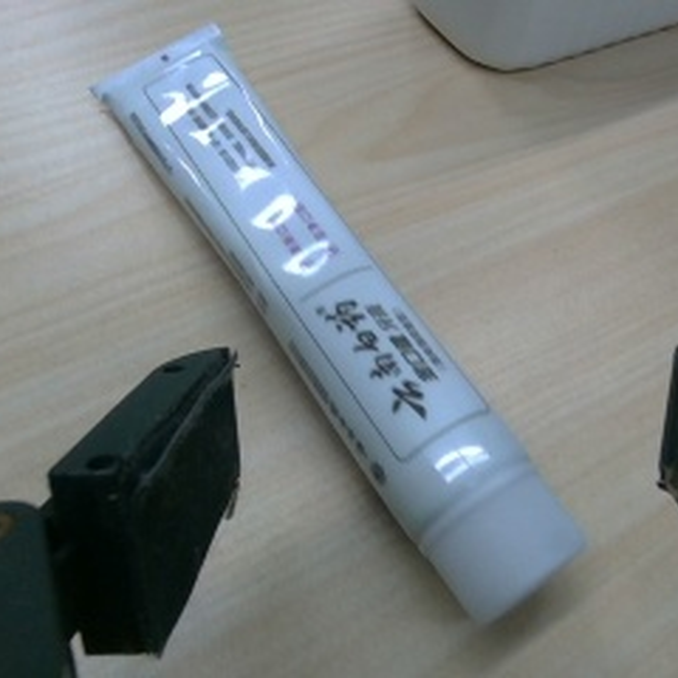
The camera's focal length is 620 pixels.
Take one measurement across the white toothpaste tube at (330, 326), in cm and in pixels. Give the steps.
Actual size ~ 2.7 cm
Edge pixels: (291, 355), (389, 284)
Apparent size = sqrt((389 - 291)**2 + (355 - 284)**2) = 121 px
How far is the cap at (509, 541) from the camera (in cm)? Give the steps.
Actual size ~ 2.6 cm
Edge pixels: (449, 587), (560, 504)
Apparent size = sqrt((560 - 449)**2 + (587 - 504)**2) = 139 px
Distance = focal length * actual size / apparent size = 620 * 2.6 / 139 = 11.6 cm
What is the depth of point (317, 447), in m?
0.145
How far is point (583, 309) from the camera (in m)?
0.176
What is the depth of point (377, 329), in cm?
13.2
